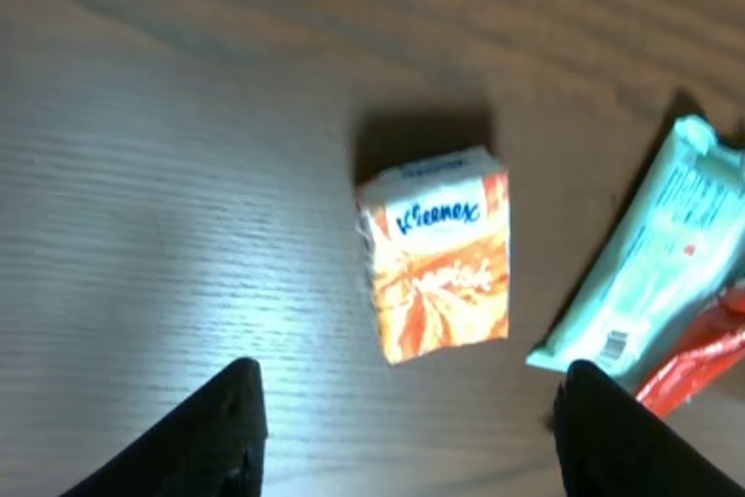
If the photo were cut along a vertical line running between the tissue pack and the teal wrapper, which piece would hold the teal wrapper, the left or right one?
right
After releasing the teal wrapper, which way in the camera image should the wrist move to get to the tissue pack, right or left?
left
